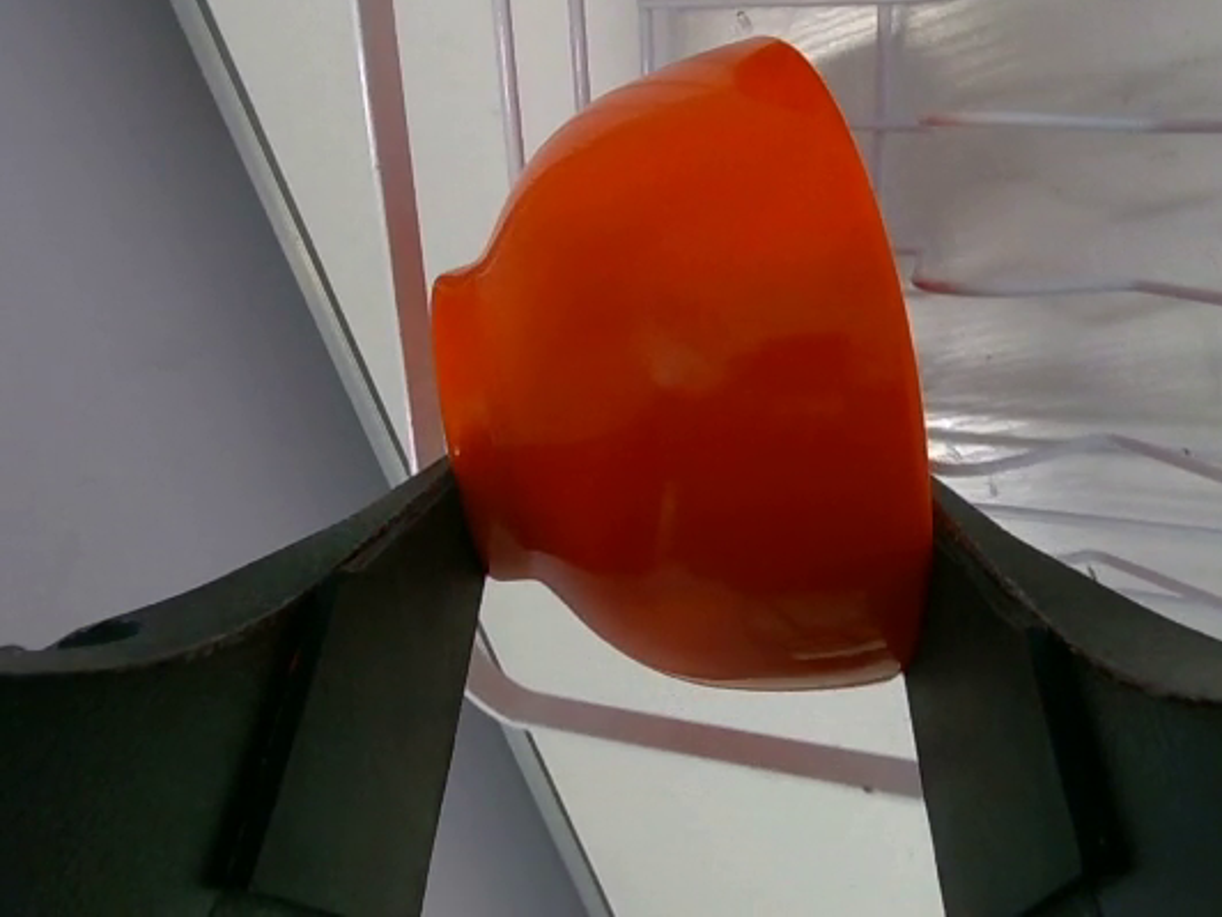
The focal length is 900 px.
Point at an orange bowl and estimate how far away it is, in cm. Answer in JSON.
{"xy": [676, 352], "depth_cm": 10.9}
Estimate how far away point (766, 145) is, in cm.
11.5
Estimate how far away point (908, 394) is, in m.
0.108
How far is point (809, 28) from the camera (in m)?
0.240
